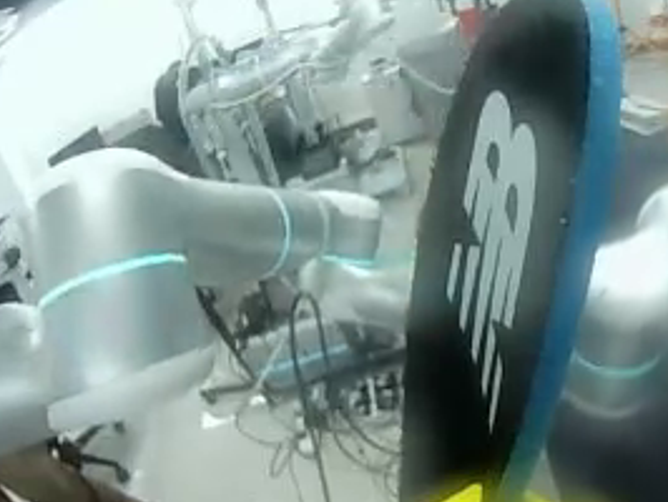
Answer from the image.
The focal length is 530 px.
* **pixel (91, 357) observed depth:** 32.4 cm
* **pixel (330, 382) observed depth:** 208.4 cm
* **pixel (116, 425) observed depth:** 262.6 cm
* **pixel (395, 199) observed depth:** 335.2 cm
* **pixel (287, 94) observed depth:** 380.2 cm
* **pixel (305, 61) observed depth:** 167.9 cm
